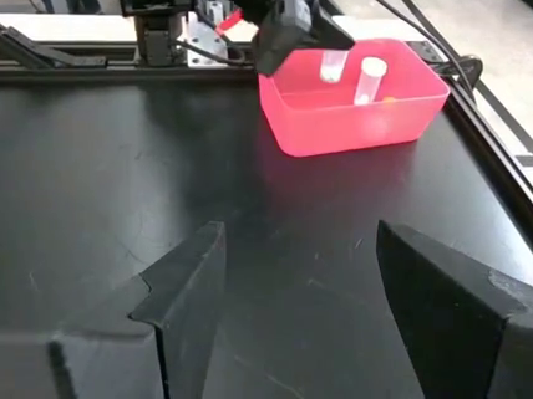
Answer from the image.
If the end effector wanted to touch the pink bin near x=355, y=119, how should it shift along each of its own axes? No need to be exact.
7 centimeters right, 4 centimeters down and 30 centimeters forward

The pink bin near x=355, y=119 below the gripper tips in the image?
no

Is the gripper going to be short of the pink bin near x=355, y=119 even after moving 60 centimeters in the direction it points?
no

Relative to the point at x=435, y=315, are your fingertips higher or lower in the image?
higher

